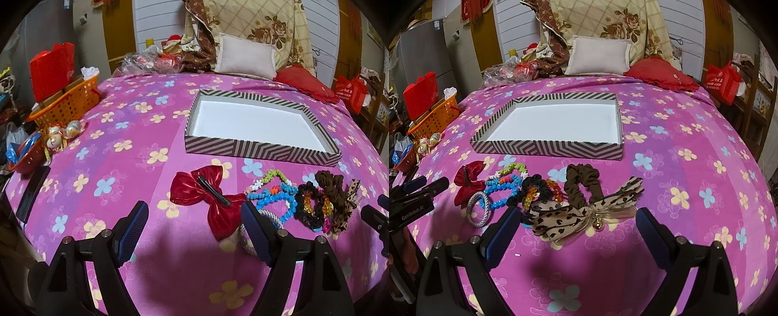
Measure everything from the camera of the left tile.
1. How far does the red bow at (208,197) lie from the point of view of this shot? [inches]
It's about 7.0 in away.
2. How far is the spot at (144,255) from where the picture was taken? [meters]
Its depth is about 0.139 m.
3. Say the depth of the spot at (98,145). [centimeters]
Close to 27.8 cm.
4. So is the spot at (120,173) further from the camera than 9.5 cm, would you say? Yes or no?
yes
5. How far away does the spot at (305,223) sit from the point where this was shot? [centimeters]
The depth is 15.0 cm.
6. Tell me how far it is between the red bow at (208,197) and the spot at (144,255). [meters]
~0.104 m
